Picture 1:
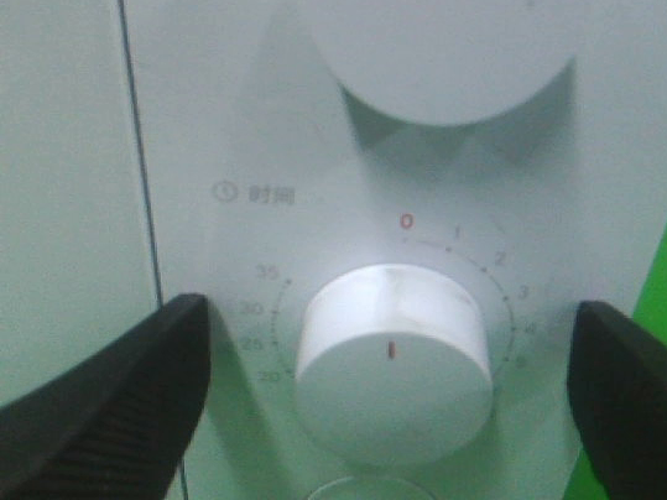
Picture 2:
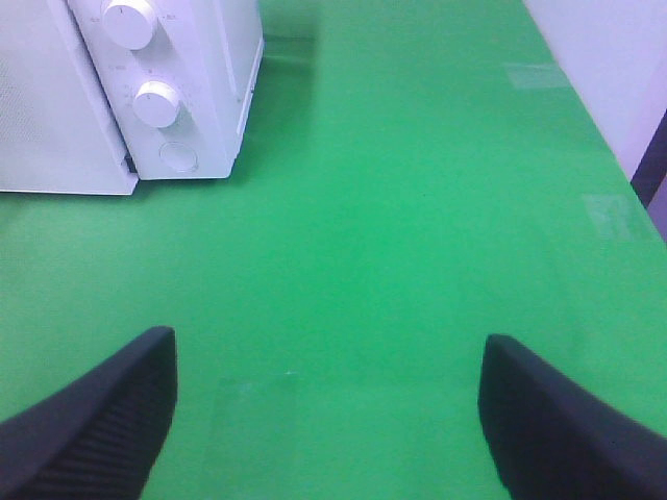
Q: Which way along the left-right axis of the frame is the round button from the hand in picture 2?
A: Left
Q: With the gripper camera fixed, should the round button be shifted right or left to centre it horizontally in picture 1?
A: Left
